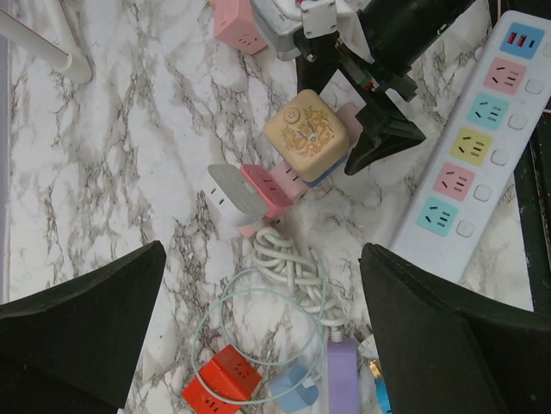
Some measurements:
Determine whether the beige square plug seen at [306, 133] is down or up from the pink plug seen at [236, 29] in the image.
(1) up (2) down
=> 2
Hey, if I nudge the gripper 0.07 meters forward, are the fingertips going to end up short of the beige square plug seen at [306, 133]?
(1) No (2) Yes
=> 2
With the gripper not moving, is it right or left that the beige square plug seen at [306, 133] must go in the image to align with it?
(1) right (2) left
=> 2
